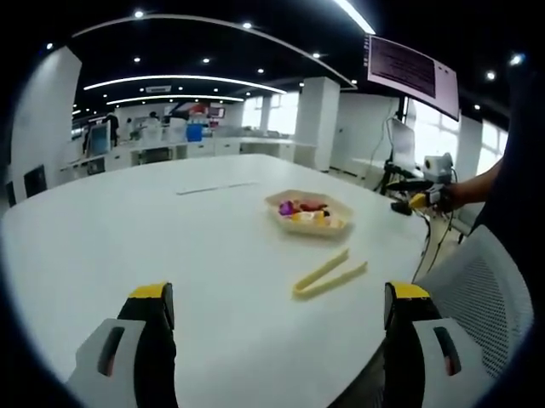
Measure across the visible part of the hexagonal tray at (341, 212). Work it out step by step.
Physical size ~ 20.5 cm
Opposite edges: (268, 207), (351, 218)
Apparent size = sqrt((351 - 268)**2 + (218 - 207)**2) = 84 px
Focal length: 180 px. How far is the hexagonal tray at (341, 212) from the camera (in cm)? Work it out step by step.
Depth = focal length * physical size / apparent size = 180 * 20.5 / 84 = 43.9 cm
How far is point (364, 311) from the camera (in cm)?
19.5
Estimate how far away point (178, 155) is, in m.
2.495
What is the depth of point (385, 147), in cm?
384.7
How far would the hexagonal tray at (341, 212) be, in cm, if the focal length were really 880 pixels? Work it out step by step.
Depth = focal length * physical size / apparent size = 880 * 20.5 / 84 = 214.8 cm
